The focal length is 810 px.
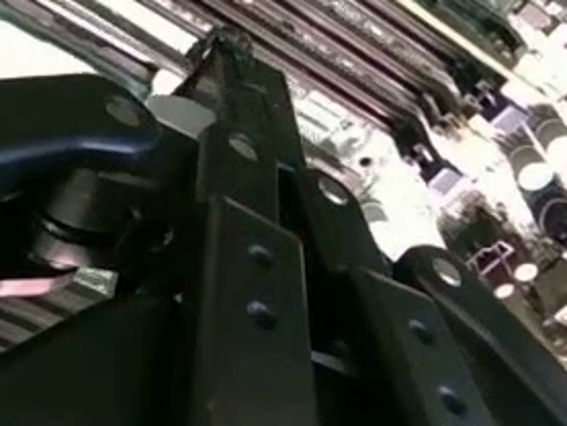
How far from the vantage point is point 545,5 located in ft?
0.619

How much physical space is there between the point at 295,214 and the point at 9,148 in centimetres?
4.5

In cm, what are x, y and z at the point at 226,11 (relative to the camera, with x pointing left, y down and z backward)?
(1.3, -4.4, -17.6)

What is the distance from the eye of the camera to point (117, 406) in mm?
75

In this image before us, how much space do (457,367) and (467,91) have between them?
0.102 m

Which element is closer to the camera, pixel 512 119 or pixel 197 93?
pixel 197 93

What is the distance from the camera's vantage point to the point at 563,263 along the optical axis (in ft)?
0.783

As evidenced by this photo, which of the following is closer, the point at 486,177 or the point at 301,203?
the point at 301,203

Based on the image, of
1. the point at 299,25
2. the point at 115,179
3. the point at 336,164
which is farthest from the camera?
the point at 336,164

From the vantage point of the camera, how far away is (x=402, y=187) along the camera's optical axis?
0.719 feet

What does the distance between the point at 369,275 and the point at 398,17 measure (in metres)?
0.095

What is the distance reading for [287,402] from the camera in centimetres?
7.7

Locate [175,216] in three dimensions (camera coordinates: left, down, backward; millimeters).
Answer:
(15, 0, -109)

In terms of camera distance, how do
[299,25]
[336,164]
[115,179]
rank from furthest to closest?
[336,164], [299,25], [115,179]

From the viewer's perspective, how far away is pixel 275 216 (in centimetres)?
11.0

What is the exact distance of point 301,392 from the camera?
0.260 feet

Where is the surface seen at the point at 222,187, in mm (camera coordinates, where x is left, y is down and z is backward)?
(8, -3, -108)

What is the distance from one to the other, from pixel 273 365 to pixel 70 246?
0.139 ft

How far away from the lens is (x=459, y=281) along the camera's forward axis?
0.411 feet

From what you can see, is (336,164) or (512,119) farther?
(336,164)

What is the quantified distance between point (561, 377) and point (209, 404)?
2.39 inches

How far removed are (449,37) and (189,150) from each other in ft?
0.282

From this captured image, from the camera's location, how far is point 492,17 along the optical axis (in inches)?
7.28
